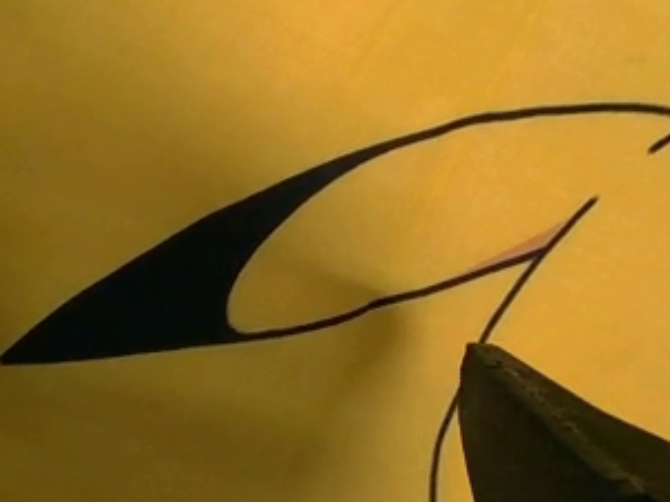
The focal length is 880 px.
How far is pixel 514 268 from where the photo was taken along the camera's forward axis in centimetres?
17.8

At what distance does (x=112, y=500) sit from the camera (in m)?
0.17

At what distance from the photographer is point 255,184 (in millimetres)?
151

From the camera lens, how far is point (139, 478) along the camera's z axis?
0.17 meters

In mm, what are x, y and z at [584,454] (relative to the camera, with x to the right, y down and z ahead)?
(27, 22, 97)

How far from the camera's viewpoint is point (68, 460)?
158 mm

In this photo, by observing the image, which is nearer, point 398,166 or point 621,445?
point 621,445

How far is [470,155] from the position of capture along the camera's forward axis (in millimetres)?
165

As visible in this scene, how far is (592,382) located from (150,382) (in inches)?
3.87

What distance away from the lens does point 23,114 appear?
0.13 meters

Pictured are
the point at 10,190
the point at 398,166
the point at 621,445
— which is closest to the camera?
the point at 621,445

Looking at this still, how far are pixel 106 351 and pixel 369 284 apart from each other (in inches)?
1.99

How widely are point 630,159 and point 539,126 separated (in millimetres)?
23

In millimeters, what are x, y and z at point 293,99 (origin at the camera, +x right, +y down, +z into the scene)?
(-7, -26, 148)

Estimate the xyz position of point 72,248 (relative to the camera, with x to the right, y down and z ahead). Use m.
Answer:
(-0.044, 0.000, 0.144)

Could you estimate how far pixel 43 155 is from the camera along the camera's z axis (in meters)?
0.14

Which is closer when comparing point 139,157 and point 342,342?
point 139,157

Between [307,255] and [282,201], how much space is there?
1.2cm

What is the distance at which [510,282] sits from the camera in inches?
7.04

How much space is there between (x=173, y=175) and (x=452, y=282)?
6.0 cm

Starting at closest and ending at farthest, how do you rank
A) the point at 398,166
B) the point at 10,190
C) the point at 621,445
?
1. the point at 621,445
2. the point at 10,190
3. the point at 398,166

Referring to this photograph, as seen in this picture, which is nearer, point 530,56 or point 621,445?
point 621,445

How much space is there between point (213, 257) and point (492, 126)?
0.06m
